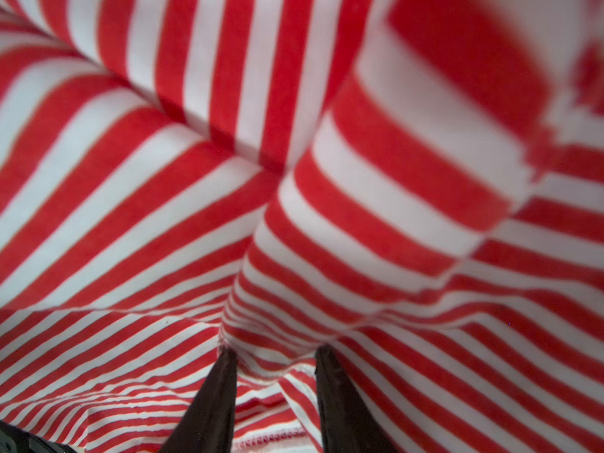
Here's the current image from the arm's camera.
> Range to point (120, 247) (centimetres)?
6.3
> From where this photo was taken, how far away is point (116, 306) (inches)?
2.9
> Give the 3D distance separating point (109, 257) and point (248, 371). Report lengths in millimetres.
59
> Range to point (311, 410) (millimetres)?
104
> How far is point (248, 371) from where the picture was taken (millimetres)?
91
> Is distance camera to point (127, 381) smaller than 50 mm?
nope
